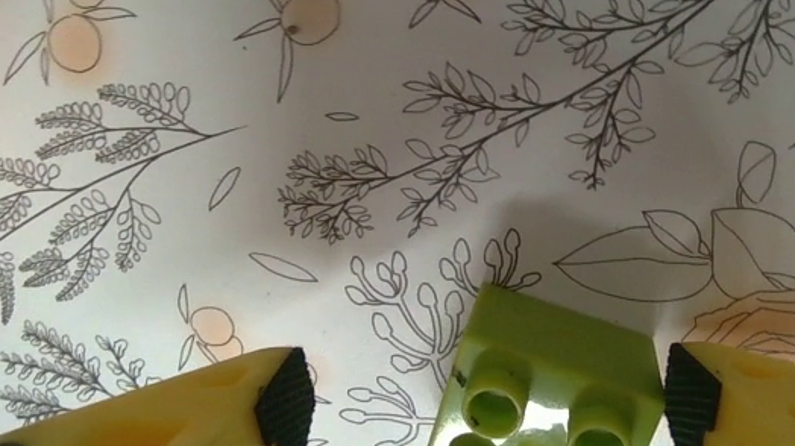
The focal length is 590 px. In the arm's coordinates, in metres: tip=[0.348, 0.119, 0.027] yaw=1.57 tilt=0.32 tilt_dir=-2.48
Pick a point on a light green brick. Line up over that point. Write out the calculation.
Light green brick: at (546, 413)
Where the gripper would land: (489, 372)
Error right in the image ≈ 0.009 m
Error up in the image ≈ -0.003 m
Image right, in the arm's axes = (cos(yaw), sin(yaw)) = (cos(1.57), sin(1.57)) = (0.001, 1.000)
Image up, in the arm's axes = (-sin(yaw), cos(yaw)) = (-1.000, 0.001)
Move = error right × image right + error up × image up = 0.009 × (0.001, 1.000) + (-0.003) × (-1.000, 0.001) = (0.003, 0.009) m
Goal = tip + move = (0.348, 0.119) + (0.003, 0.009) = (0.351, 0.128) m
Length of the move = √(0.003² + 0.009²) = 0.009 m
Lined up before the move (within 0.02 m)? 0.009 < 0.02, so yes
